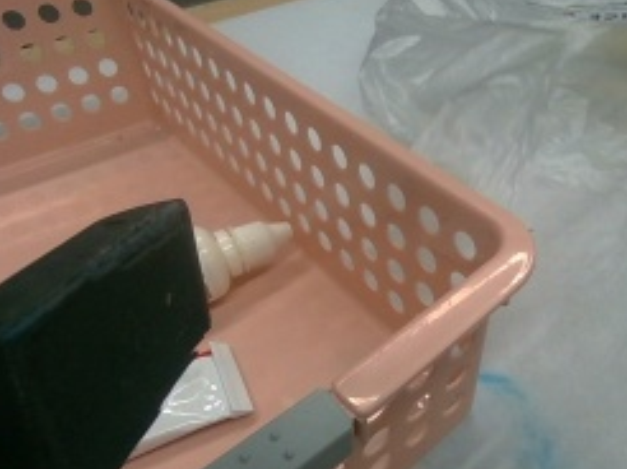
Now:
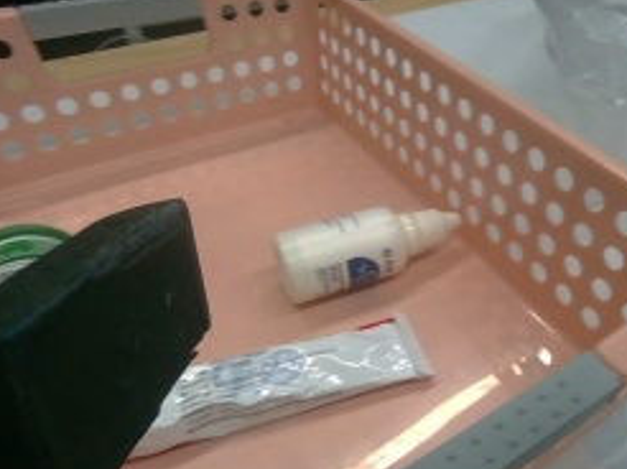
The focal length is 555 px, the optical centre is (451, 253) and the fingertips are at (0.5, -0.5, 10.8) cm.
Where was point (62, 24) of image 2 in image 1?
out of view
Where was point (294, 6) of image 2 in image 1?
[99, 8]
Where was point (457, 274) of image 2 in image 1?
[295, 289]
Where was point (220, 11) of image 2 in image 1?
[1, 18]
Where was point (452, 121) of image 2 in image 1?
[263, 122]
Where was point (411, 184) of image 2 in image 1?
[248, 195]
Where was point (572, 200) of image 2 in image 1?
[378, 199]
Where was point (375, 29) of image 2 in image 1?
[179, 28]
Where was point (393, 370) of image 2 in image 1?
[205, 412]
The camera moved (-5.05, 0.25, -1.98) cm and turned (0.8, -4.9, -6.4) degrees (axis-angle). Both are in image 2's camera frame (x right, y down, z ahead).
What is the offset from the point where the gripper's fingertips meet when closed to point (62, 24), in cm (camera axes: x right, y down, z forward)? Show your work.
Match in image 1: out of view, so can't triangulate
Depth ≈ 26.2 cm
Right of the camera ≈ -18.6 cm
Down from the camera ≈ -10.9 cm
Offset = (right, down, depth) - fingertips = (-18.6, -10.9, 26.2) - (0.5, -0.5, 10.8) = (-19.1, -10.4, 15.4) cm
Between the fingers? no
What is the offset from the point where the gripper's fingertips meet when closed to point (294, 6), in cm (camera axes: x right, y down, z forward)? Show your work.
Match in image 1: (99, 8)
Lens distortion: small
With the camera's turn undone = (99, 8) rotated by (-0.8, 4.9, 6.4) degrees = (191, -5)
Parallax in x = 191 - 294 = -103 px
Pixels from centre = 191 - 451 = -260 px
Depth = (focal length × move right - pixels from centre × move ahead) / parallax = (555 × (-5.05) - (-260) × (-1.98)) / (-103) = (-2802.75 - 514.8) / (-103) = -3317.55 / (-103) = 32.2 cm
Right of the camera = (x - centre x) × depth / focal length = (294 - 451) × 32.2 / 555 = -9.1 cm
Down from the camera = (y - centre y) × depth / focal length = (6 - 253) × 32.2 / 555 = -14.3 cm
Offset = (right, down, depth) - fingertips = (-9.1, -14.3, 32.2) - (0.5, -0.5, 10.8) = (-9.6, -13.8, 21.4) cm
Between the fingers? no
